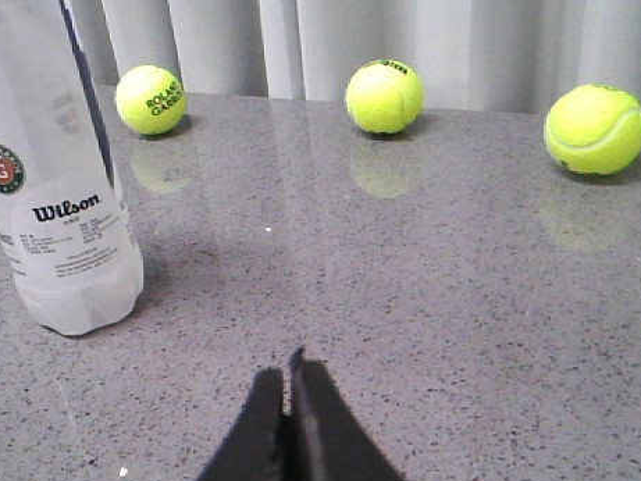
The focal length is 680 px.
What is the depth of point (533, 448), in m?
0.308
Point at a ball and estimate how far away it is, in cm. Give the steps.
Pixel: (594, 127)
Endpoints: (595, 85), (595, 174)
Size in pixels = 174 − 85 = 89 px
Real size ≈ 6.4 cm
Depth = focal length × real size ÷ size in pixels = 680 × 6.4 ÷ 89 = 48.9 cm
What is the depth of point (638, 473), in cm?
29.1
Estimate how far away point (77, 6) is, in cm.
85.4
